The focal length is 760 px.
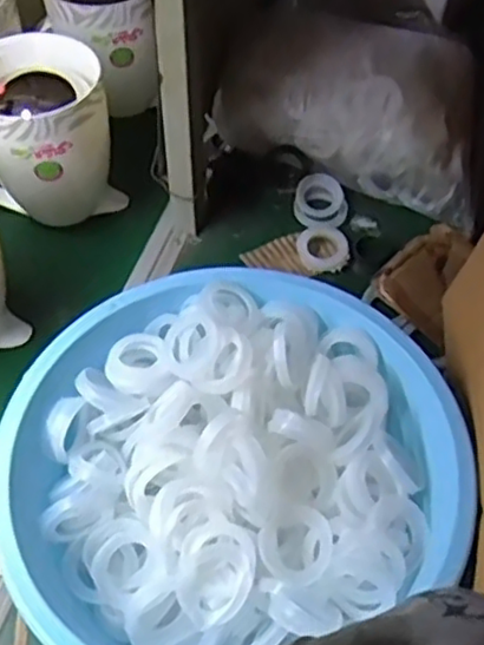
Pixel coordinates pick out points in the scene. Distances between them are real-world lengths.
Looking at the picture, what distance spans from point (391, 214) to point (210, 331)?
40.0cm

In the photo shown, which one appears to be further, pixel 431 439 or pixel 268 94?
pixel 268 94

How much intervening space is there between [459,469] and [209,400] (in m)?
0.218

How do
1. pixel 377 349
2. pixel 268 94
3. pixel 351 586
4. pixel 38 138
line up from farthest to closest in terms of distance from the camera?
pixel 268 94 > pixel 38 138 > pixel 377 349 > pixel 351 586

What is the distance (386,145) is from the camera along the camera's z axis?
3.037 ft

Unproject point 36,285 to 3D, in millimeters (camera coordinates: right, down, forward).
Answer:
(-261, -47, 979)

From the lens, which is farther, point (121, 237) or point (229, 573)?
point (121, 237)

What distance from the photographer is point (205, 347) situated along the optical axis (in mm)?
664

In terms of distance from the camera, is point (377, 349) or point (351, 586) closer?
point (351, 586)

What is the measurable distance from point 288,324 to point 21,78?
1.395 ft

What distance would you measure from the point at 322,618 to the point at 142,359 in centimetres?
27.0

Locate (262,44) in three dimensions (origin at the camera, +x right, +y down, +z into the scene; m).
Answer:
(0.027, -0.370, 0.998)

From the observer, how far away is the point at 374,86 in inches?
35.40

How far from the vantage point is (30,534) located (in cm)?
59.3

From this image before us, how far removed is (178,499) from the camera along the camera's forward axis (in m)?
0.627

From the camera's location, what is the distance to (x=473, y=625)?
26.3cm

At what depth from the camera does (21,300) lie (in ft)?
3.208

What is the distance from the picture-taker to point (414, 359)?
0.663 metres

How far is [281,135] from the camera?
37.14 inches

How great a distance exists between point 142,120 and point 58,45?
0.124 m

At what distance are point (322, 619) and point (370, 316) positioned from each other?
26.1 centimetres

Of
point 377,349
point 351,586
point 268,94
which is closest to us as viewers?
point 351,586

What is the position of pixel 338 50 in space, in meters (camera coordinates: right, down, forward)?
(0.117, -0.332, 0.912)
